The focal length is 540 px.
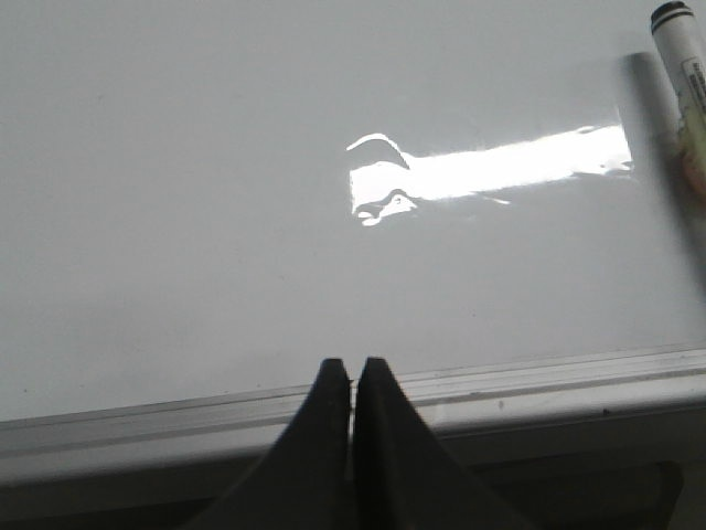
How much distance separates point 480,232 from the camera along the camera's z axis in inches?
7.67

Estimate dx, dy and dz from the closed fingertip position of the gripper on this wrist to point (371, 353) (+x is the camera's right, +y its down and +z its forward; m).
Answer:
(0.006, 0.004, 0.063)

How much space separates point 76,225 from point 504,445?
6.32 inches

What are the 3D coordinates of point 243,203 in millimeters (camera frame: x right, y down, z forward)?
(-39, -14, 194)

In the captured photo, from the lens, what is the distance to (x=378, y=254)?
190 millimetres

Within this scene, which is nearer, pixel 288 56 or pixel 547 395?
pixel 547 395

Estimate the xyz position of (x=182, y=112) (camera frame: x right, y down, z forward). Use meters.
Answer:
(-0.064, -0.049, 0.205)

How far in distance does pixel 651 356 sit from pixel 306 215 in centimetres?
12.5

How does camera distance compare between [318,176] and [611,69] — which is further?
[611,69]

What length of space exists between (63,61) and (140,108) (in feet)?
0.121

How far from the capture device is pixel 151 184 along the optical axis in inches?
7.67

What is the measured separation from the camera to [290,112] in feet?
0.678

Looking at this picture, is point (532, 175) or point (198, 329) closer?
point (198, 329)

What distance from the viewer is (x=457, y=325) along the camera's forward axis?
0.600ft

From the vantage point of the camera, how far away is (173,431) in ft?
0.563

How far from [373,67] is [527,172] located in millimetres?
72

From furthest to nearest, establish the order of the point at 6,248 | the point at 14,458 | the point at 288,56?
1. the point at 288,56
2. the point at 6,248
3. the point at 14,458

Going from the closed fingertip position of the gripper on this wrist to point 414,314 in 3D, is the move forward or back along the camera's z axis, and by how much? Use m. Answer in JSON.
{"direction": "forward", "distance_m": 0.067}

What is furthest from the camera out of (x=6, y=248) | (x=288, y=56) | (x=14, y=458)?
(x=288, y=56)

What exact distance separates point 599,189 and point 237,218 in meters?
0.133

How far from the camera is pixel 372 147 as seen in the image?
0.204 metres

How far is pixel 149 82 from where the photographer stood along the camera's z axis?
0.683ft

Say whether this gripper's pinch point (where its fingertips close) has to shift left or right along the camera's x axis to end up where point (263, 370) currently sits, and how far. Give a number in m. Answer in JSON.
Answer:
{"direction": "left", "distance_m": 0.029}

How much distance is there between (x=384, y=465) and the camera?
75 millimetres

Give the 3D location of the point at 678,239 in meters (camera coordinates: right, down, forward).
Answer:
(0.117, -0.001, 0.197)

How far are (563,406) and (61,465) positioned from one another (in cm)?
15.6

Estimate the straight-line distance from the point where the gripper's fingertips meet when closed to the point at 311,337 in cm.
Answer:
6.6
